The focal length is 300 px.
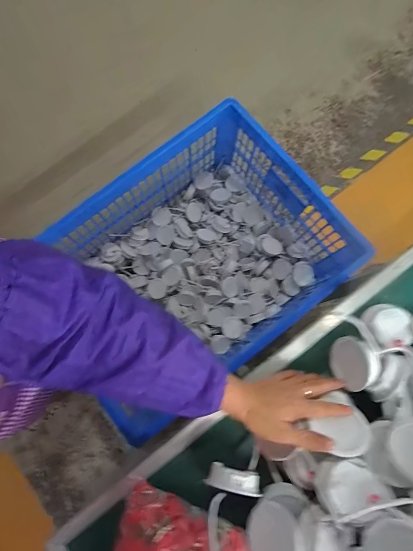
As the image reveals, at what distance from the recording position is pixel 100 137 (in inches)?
53.05

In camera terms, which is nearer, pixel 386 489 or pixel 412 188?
pixel 386 489

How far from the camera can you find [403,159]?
1.38 m

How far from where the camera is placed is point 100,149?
4.431 ft

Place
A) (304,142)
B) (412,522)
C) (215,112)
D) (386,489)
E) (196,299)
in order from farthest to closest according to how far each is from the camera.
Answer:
(304,142) > (196,299) > (215,112) > (386,489) > (412,522)

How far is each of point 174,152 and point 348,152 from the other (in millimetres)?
859

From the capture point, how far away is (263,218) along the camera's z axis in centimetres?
114.5

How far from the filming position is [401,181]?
1384 mm

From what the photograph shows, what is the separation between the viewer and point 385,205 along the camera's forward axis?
1377 millimetres

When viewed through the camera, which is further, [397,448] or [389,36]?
[389,36]

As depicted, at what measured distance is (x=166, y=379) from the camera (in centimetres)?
32.8

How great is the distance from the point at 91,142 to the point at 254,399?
4.393ft

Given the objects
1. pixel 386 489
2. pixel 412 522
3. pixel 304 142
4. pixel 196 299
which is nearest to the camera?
pixel 412 522

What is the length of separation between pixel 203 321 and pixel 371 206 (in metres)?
0.92

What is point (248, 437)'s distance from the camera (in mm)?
434

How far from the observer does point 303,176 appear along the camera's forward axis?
0.90 m

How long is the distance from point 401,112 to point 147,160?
1.23 metres

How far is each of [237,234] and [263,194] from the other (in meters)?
0.17

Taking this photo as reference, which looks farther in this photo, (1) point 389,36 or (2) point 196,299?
(1) point 389,36

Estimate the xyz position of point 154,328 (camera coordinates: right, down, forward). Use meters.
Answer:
(-0.057, 0.057, 0.322)

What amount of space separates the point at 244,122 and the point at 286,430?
0.94 meters

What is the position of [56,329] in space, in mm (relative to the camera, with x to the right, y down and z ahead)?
(-126, 45, 243)

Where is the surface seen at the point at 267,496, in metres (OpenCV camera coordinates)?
(0.080, 0.292, 0.394)
